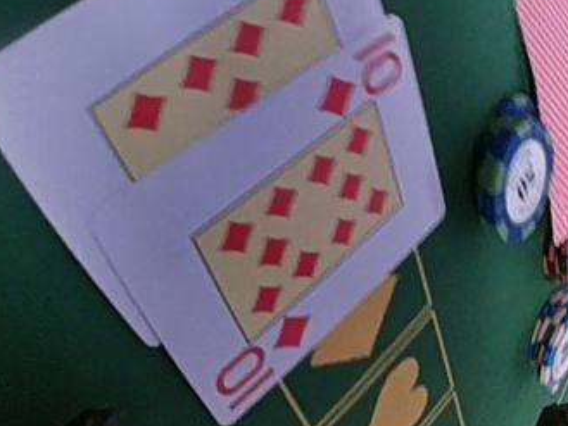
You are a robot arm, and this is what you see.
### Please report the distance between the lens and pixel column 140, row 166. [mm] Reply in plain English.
Measured from the camera, pixel column 140, row 166 is 102 mm away.

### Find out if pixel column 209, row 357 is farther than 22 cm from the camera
No.

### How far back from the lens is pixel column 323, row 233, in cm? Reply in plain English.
Looking through the camera, pixel column 323, row 233 is about 13.7 cm away.

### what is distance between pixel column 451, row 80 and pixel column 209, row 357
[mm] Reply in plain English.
Taking depth into account, pixel column 451, row 80 and pixel column 209, row 357 are 99 mm apart.

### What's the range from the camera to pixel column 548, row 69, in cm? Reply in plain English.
Relative to the camera, pixel column 548, row 69 sits at a depth of 18.7 cm.

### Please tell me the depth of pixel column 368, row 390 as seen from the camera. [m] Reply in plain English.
The distance between the lens and pixel column 368, row 390 is 0.165 m.

